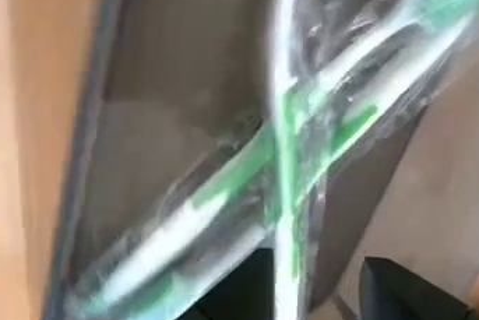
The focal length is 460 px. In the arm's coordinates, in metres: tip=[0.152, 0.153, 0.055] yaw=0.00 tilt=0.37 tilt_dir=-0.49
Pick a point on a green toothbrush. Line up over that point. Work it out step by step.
Green toothbrush: at (282, 147)
Going straight down, the gripper lands at: (245, 152)
Error right in the picture ≈ 0.013 m
Error up in the picture ≈ 0.001 m
Picture right, in the arm's axes = (cos(yaw), sin(yaw)) = (cos(0.00), sin(0.00)) = (1.000, 0.000)
Picture up, in the arm's axes = (-sin(yaw), cos(yaw)) = (0.000, 1.000)
Move = error right × picture right + error up × picture up = 0.013 × (1.000, 0.000) + 0.001 × (0.000, 1.000) = (0.013, 0.001) m
Target = tip + move = (0.152, 0.153) + (0.013, 0.001) = (0.165, 0.154) m
Distance to move = √(0.013² + 0.001²) = 0.013 m
Lined up before moving (within 0.02 m)? 0.013 < 0.02, so yes
